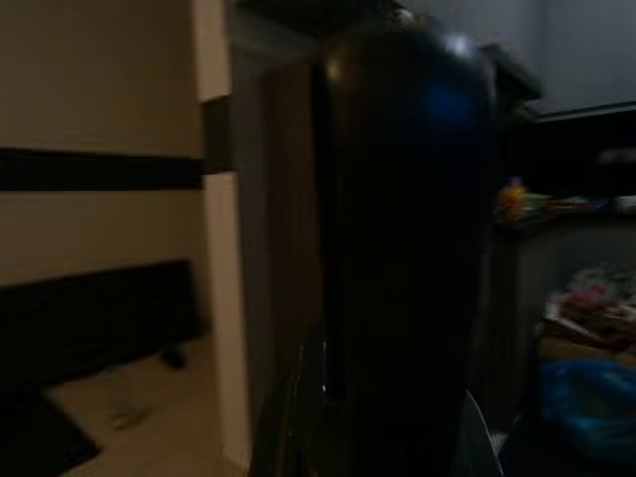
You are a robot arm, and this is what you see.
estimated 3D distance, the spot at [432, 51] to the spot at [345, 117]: 1.2 centimeters.
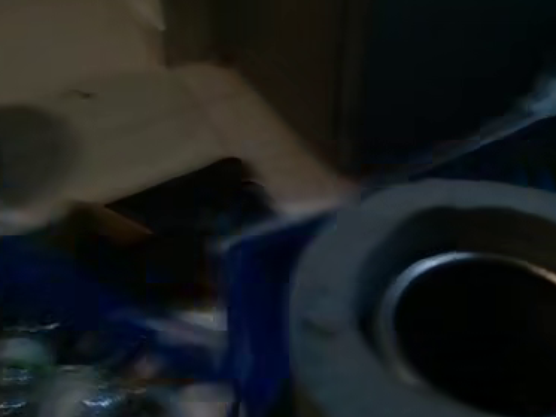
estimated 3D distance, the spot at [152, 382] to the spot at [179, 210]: 36.4 centimeters.
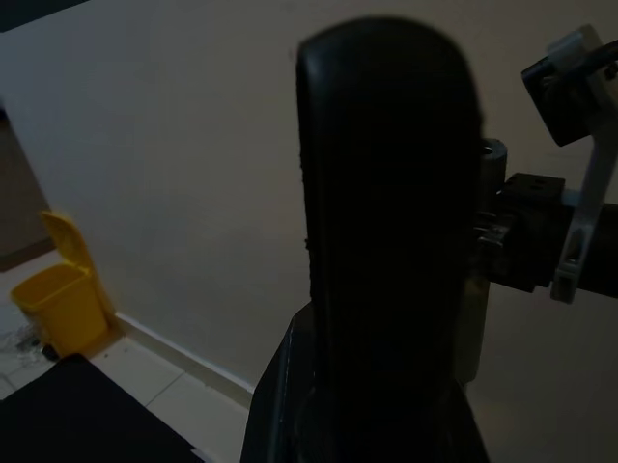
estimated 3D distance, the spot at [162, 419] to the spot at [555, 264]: 104.6 centimeters.
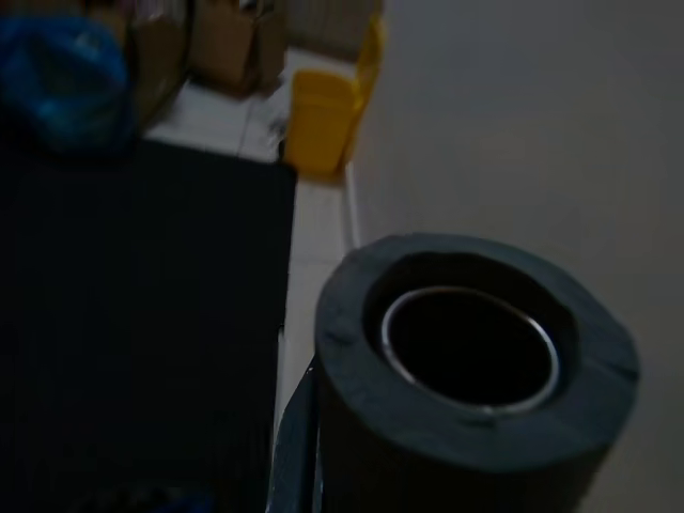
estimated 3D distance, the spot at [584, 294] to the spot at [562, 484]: 3.1 centimeters.
